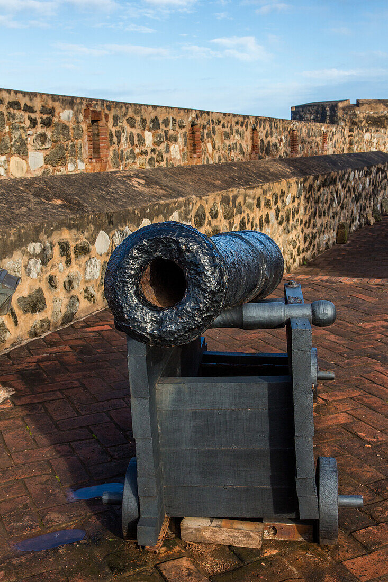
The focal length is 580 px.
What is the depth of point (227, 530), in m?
2.283
